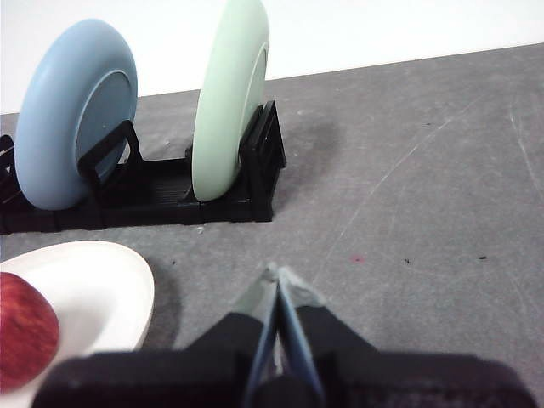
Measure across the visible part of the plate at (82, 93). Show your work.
Actual size ≈ 17.9 cm
Opposite edges: (23, 195), (120, 35)
Size in pixels = √((120 - 23)² + (195 - 35)²) = 187 px
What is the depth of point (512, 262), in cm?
27.3
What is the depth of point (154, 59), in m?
0.767
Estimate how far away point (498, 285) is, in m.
0.259
